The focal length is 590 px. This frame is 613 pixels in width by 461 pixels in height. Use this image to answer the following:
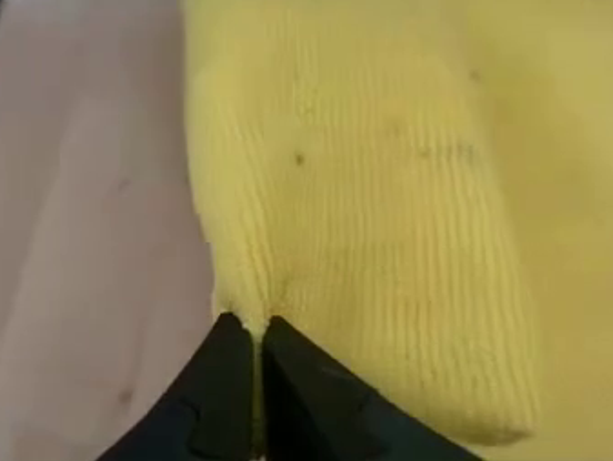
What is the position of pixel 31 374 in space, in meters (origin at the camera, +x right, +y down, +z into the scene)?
(-0.085, 0.044, 0.170)

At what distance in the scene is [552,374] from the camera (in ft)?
0.530

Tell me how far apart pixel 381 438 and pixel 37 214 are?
0.161 m

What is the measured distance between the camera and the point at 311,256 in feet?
0.386

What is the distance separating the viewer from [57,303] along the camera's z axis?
17.7 cm

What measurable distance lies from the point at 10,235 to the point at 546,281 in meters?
0.164

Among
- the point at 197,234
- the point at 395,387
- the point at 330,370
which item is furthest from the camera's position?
the point at 197,234

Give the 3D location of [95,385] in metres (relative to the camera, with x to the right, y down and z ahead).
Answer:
(-0.063, 0.046, 0.168)

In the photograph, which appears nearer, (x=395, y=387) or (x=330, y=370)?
(x=330, y=370)

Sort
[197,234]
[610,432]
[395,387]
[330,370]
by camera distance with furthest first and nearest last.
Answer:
[197,234]
[610,432]
[395,387]
[330,370]

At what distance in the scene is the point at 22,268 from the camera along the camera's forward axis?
7.16 inches

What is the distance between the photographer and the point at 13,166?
19.5cm

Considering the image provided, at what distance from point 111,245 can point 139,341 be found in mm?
33

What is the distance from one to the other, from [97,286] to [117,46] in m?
0.090

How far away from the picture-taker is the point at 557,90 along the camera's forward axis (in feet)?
0.613

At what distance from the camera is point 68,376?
169 mm

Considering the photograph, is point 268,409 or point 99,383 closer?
point 268,409

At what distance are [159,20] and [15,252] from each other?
9.7 centimetres

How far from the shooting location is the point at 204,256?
17.9 cm

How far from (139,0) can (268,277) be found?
5.93 inches

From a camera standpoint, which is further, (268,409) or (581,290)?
(581,290)

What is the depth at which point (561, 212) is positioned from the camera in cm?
17.6

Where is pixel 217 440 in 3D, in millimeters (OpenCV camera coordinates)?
(-10, 23, 62)
